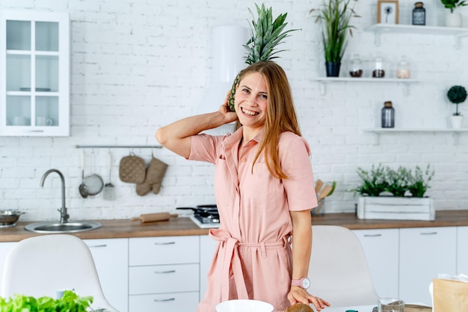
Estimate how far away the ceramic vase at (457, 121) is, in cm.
461.3
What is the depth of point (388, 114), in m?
4.492
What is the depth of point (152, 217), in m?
3.938
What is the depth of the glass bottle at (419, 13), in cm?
450.8
